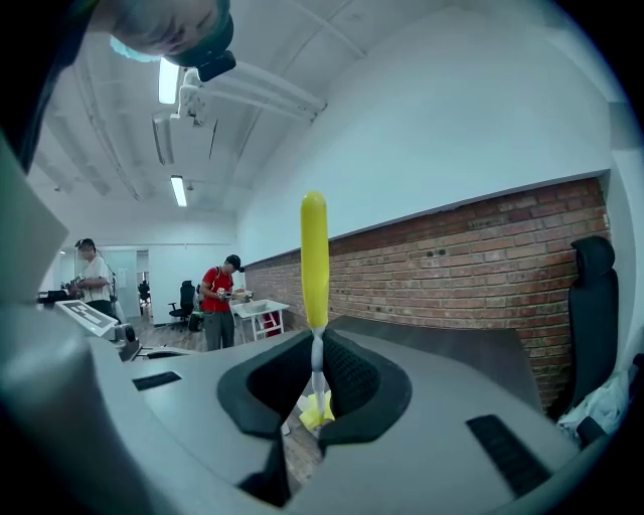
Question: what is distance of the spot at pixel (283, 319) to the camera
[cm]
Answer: The spot at pixel (283, 319) sits about 216.7 cm away.

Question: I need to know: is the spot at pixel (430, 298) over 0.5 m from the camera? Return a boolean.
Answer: True

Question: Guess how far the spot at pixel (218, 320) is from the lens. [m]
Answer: About 1.344 m from the camera.

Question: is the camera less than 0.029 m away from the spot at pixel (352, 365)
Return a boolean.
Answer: False

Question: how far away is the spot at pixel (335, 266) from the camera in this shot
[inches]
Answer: About 53.5 in.

